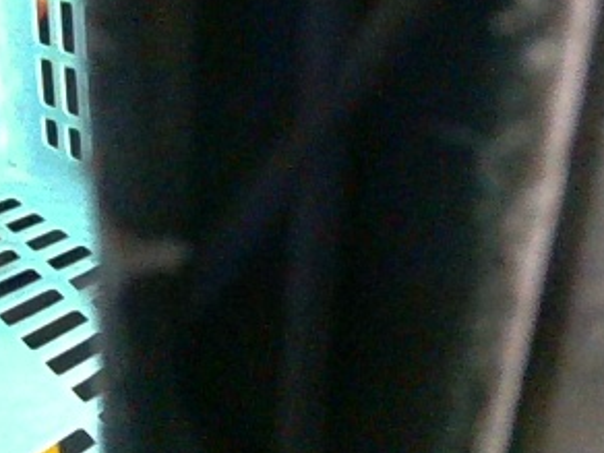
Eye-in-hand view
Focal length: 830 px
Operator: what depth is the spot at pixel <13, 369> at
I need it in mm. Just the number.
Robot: 266
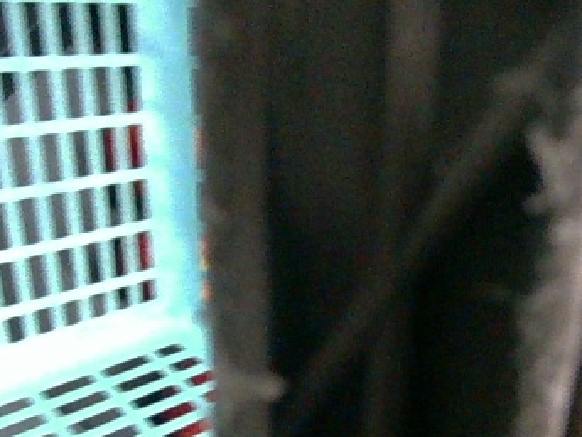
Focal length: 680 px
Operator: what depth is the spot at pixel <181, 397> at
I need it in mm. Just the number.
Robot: 308
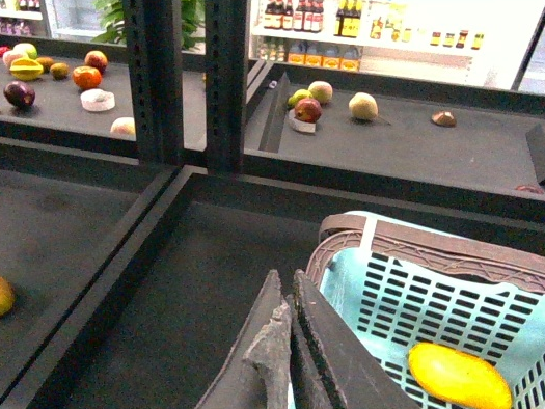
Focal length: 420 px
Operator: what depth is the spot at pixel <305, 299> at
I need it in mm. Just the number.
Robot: 87
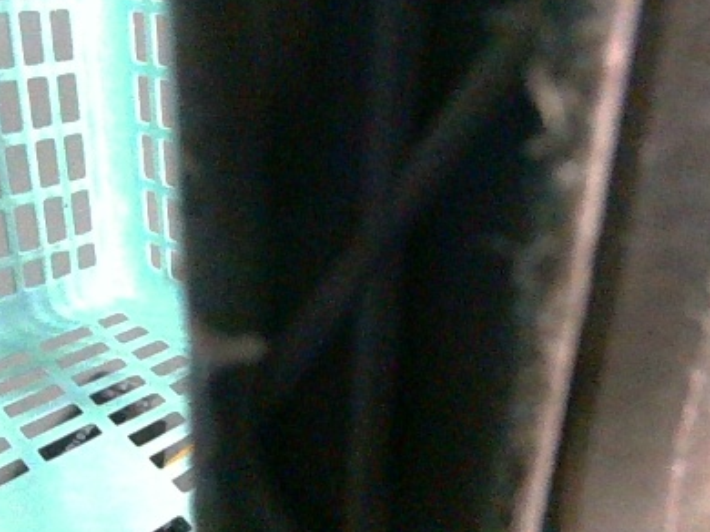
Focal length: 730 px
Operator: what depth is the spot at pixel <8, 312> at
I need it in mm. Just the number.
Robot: 313
